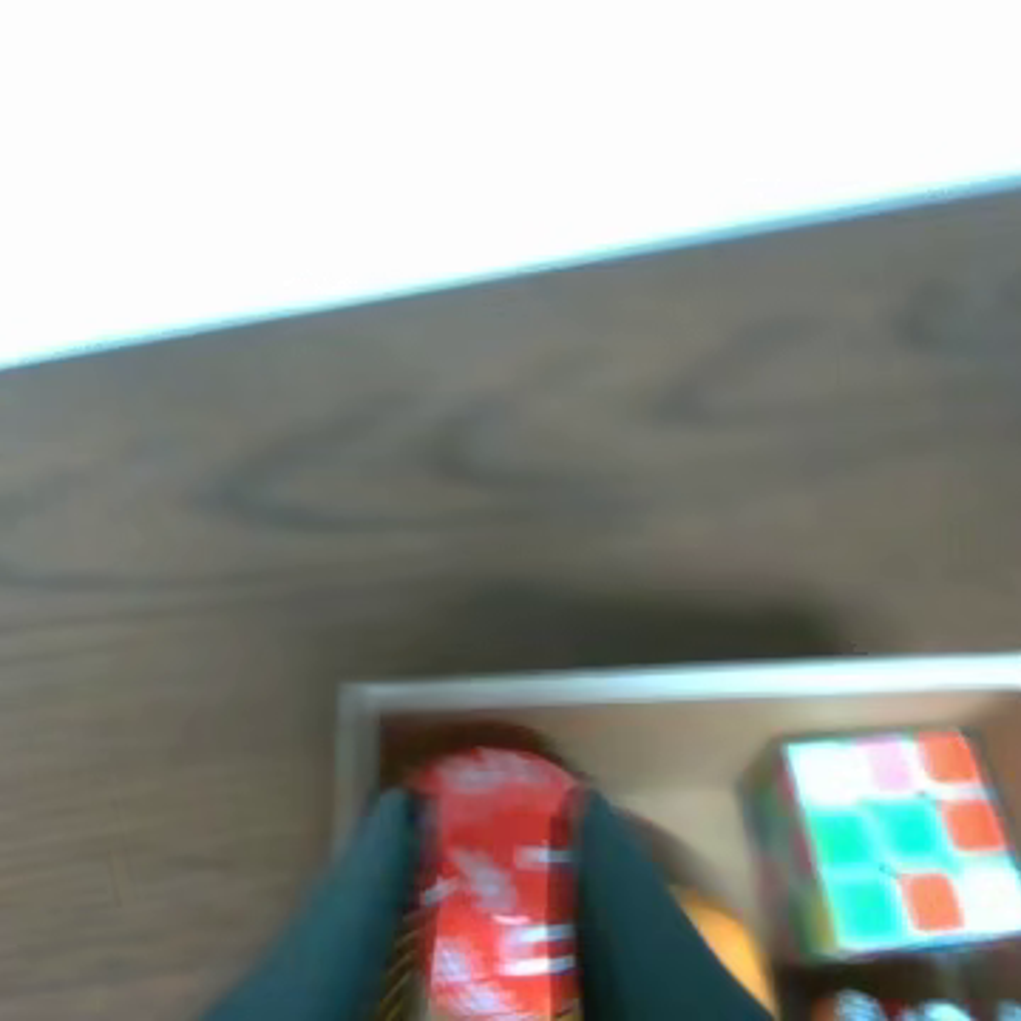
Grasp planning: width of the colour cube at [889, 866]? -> Approximately 3 inches
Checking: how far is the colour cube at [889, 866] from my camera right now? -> Approximately 10 inches
